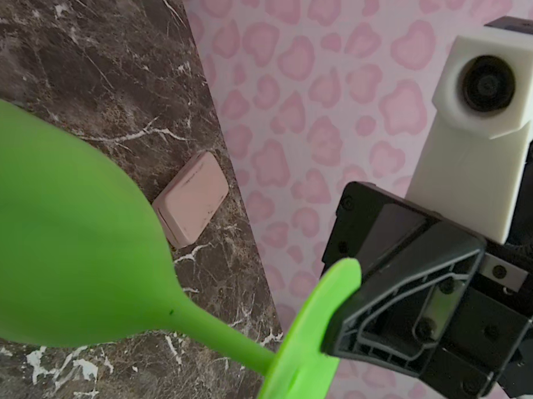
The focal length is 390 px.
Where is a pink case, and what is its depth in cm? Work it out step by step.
Location: (187, 205)
Edges: (171, 181), (211, 216)
Span in the image = √((211 − 171)² + (216 − 181)²) = 53 px
Actual span ≈ 7.3 cm
Depth = focal length × actual span / span in the image = 390 × 7.3 / 53 = 53.7 cm
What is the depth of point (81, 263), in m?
0.129
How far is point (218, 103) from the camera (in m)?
0.787
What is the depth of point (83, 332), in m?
0.137
